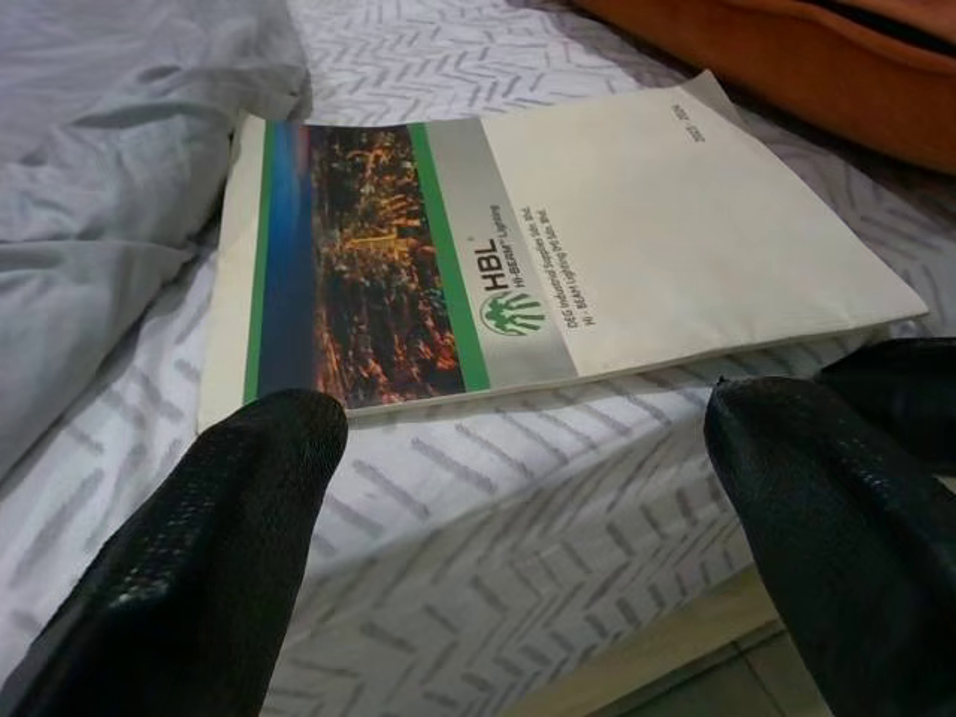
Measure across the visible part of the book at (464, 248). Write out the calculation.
Real span ≈ 27.8 cm
Edge pixels: (219, 273), (833, 213)
Span in the image = √((833 − 219)² + (273 − 213)²) = 617 px
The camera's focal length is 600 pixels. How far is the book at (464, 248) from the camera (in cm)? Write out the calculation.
Distance = focal length × real span ÷ span in the image = 600 × 27.8 ÷ 617 = 27.0 cm
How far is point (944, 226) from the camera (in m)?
0.286
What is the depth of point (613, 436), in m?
0.224
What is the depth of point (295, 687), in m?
0.224
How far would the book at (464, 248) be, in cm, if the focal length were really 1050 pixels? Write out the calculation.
Distance = focal length × real span ÷ span in the image = 1050 × 27.8 ÷ 617 = 47.3 cm
